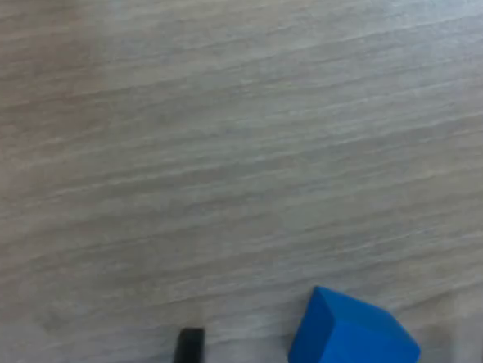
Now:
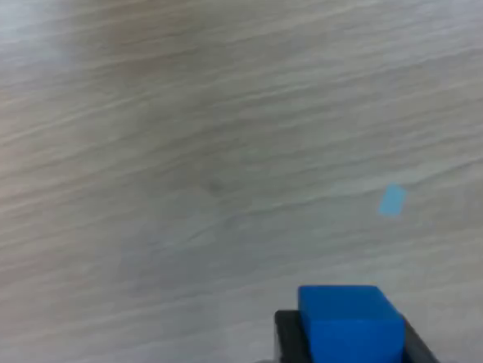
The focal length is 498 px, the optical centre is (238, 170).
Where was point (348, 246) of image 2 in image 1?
out of view
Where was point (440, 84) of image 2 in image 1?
[408, 171]
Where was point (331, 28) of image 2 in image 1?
[240, 81]
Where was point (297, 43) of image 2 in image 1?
[188, 101]
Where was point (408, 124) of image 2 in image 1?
[361, 229]
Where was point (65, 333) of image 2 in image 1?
out of view
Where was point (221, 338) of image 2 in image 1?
out of view
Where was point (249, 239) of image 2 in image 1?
out of view
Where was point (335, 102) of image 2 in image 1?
[248, 194]
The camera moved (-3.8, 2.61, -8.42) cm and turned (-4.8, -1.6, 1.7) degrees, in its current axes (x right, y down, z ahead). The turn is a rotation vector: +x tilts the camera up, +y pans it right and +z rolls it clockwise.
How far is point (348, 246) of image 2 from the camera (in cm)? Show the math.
In image 1: out of view, so can't triangulate
Depth by eye ~ 25.3 cm
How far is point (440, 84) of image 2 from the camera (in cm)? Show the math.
In image 1: (408, 171)
Lens distortion: small
With the camera's turn undone = (408, 171) rotated by (4.8, 1.6, -1.7) degrees = (424, 124)
Parallax in y = 124 - 84 = 40 px
Pixels from centre = 124 - 170 = -46 px
Depth = (focal length * move down - pixels from centre * move ahead) / parallax = (498 * 2.61 - (-46) * (-8.42)) / 40 = (1299.78 - 387.32) / 40 = 912.46 / 40 = 22.8 cm
